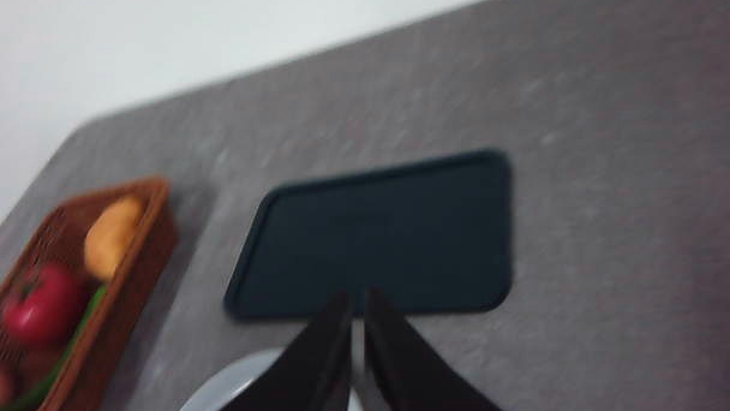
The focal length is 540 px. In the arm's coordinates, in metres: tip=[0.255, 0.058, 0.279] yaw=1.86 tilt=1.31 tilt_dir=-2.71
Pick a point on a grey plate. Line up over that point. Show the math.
Grey plate: pixel (211, 397)
Where the gripper would land: below the picture
Error right in the picture ≈ -0.249 m
Error up in the picture ≈ 0.155 m
Picture right, in the arm's axes = (cos(yaw), sin(yaw)) = (cos(1.86), sin(1.86)) = (-0.285, 0.958)
Picture up, in the arm's axes = (-sin(yaw), cos(yaw)) = (-0.958, -0.285)
Move = error right × picture right + error up × picture up = -0.249 × (-0.285, 0.958) + 0.155 × (-0.958, -0.285) = (-0.078, -0.283) m
Target = tip + move = (0.255, 0.058) + (-0.078, -0.283) = (0.177, -0.225) m
Distance to move = √((-0.078)² + (-0.283)²) = 0.294 m
Lined up before the move (within 0.02 m)? 0.294 ≥ 0.02, so no
